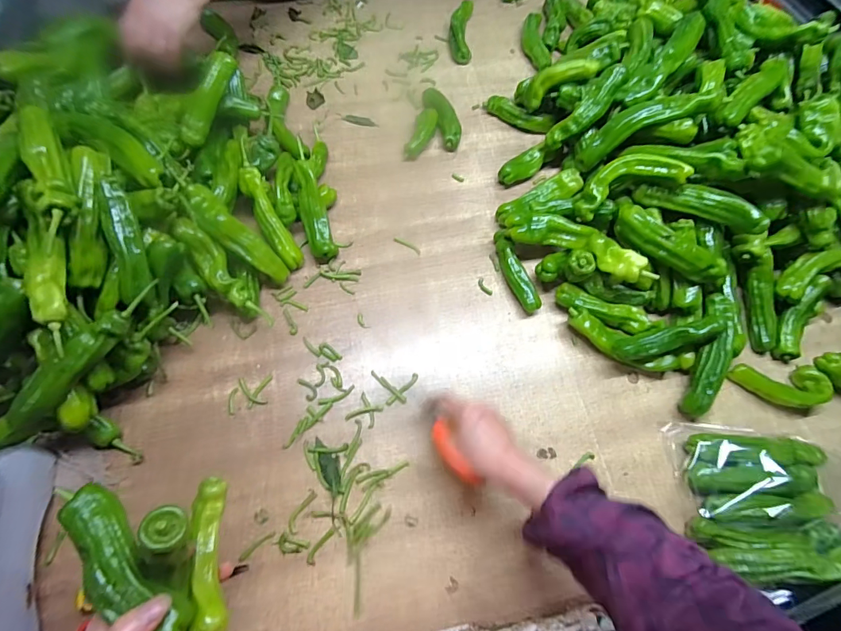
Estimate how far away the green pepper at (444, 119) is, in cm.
72.3
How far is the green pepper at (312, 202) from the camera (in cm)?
60.1
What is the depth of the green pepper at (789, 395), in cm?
56.3
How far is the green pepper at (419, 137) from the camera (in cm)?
70.6
